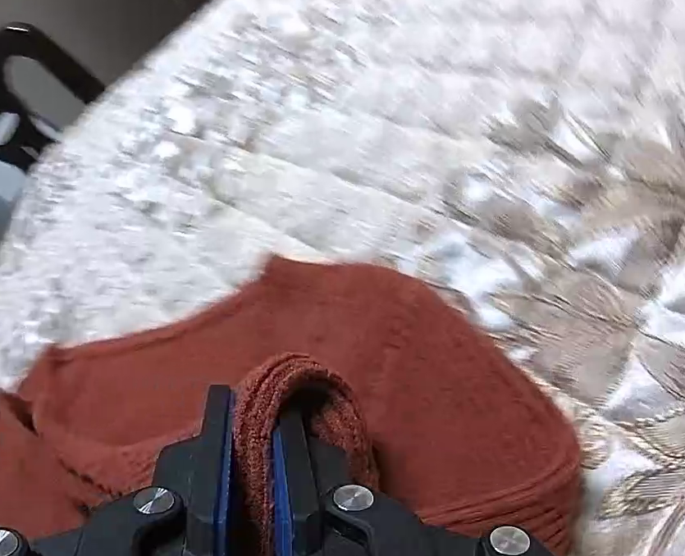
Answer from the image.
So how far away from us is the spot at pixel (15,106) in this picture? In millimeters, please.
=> 669
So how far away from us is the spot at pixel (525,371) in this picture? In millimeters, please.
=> 125
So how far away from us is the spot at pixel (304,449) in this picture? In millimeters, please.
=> 95
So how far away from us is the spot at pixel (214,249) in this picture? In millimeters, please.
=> 233
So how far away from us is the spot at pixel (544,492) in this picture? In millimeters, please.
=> 98
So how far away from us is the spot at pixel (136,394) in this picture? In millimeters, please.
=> 207
